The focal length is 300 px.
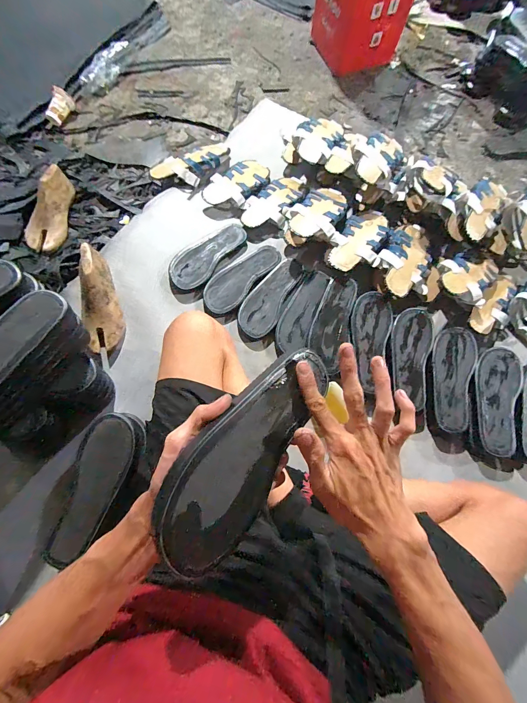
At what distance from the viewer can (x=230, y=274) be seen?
0.72 metres

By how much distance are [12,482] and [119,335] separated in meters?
0.33

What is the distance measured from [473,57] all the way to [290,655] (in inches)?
64.92

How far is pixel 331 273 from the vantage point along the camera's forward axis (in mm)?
741

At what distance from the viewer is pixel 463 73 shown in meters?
1.02

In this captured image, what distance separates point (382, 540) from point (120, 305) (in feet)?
2.12

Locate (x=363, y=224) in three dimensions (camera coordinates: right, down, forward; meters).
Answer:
(0.255, -0.323, 0.770)

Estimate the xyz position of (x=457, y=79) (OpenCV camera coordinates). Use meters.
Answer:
(0.650, -0.908, 1.010)

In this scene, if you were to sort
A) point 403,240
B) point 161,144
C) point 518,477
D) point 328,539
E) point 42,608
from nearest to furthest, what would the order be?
point 42,608, point 328,539, point 518,477, point 403,240, point 161,144

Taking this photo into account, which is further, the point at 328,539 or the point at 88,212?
the point at 88,212

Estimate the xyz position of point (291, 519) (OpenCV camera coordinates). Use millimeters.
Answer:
(45, 270, 487)

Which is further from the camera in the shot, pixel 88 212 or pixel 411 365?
pixel 88 212

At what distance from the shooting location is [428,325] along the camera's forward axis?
704 mm

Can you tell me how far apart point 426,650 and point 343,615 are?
109 mm

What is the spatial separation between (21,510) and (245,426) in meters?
0.53

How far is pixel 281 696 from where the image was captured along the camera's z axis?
0.29 metres

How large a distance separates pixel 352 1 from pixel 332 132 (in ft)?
1.41

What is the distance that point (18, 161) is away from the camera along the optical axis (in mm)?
855

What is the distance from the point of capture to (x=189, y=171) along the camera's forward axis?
78.8 cm

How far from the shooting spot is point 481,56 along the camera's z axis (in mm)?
1025

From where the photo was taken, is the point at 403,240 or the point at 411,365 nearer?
the point at 411,365

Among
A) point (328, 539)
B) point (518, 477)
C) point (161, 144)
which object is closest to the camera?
point (328, 539)

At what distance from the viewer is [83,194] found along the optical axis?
79.5cm
